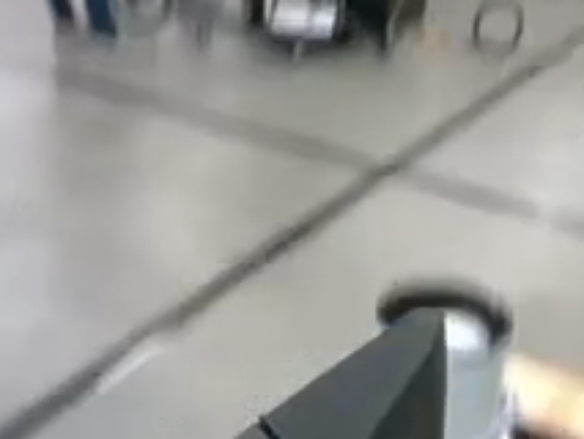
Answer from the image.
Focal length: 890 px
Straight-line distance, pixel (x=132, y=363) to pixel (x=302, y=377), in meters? 0.41 m.
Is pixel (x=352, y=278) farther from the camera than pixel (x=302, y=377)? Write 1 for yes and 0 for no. 1
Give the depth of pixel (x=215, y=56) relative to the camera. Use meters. 4.36 m.
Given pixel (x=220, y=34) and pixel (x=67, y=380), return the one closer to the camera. Pixel (x=67, y=380).
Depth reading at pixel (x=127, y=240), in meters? 2.87 m.
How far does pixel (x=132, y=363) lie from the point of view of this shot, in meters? 2.34 m.
